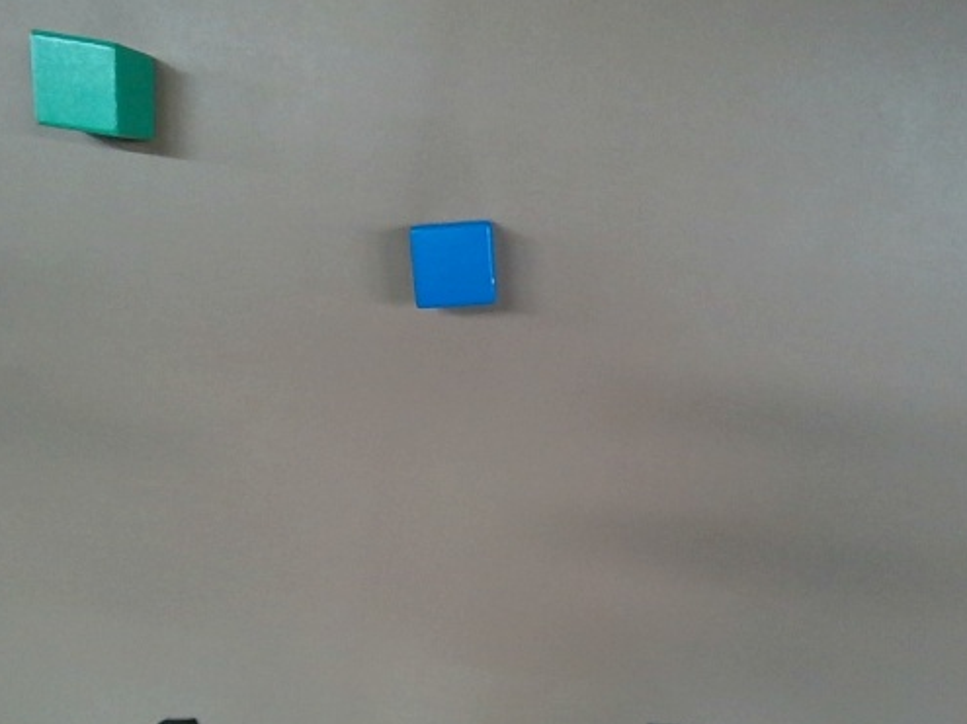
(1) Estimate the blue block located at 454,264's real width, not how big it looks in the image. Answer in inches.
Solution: Looks like 2.1 in.
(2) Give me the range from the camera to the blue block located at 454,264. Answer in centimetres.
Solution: I'd estimate 46.3 cm.
